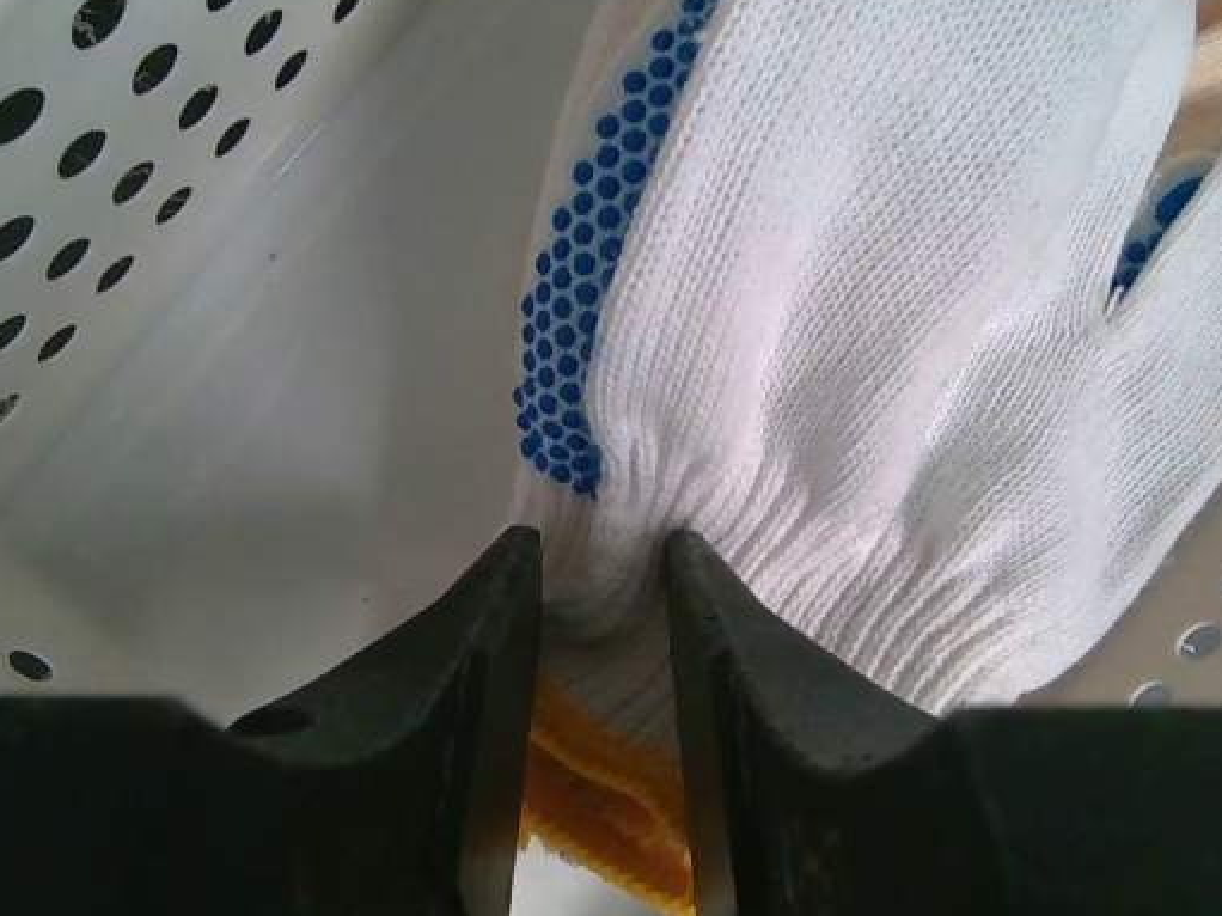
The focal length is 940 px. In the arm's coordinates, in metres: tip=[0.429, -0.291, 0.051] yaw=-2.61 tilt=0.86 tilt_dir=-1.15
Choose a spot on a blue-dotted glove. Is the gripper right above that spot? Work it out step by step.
Blue-dotted glove: at (914, 283)
Going straight down, the gripper lands at: (603, 551)
Gap right in the picture ≈ 0.039 m
Gap up in the picture ≈ 0.039 m
Picture right, in the arm's axes = (cos(yaw), sin(yaw)) = (cos(-2.61), sin(-2.61)) = (-0.862, -0.507)
Picture up, in the arm's axes = (-sin(yaw), cos(yaw)) = (0.507, -0.862)
Move = gap right × picture right + gap up × picture up = 0.039 × (-0.862, -0.507) + 0.039 × (0.507, -0.862) = (-0.014, -0.053) m
Goal = tip + move = (0.429, -0.291) + (-0.014, -0.053) = (0.415, -0.344) m
Length of the move = √((-0.014)² + (-0.053)²) = 0.055 m
Lined up (within 0.02 m)? 0.055 ≥ 0.02, so no
